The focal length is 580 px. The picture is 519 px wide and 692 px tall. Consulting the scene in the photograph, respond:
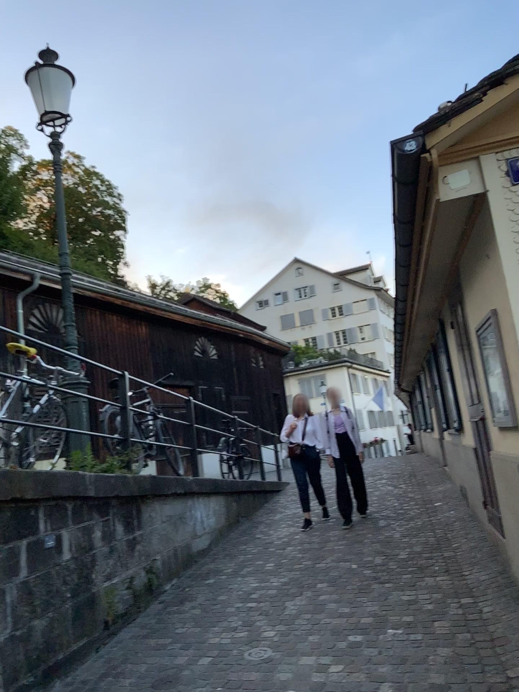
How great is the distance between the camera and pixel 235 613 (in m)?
4.43

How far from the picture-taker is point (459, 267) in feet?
14.1

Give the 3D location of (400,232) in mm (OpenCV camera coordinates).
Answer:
(1052, -787, 4281)

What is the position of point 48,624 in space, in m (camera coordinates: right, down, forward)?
(-1.33, 1.81, 3.65)

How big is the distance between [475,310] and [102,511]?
125 inches

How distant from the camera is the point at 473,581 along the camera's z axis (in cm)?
446

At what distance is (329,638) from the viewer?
12.4ft

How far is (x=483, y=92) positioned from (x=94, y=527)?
3.88m

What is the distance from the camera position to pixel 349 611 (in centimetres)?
420

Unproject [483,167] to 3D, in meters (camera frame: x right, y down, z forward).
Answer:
(1.29, -0.98, 3.31)

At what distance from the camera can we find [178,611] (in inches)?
183

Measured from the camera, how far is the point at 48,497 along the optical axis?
3.78 meters

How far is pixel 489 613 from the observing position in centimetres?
384

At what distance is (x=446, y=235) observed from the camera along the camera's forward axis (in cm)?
389
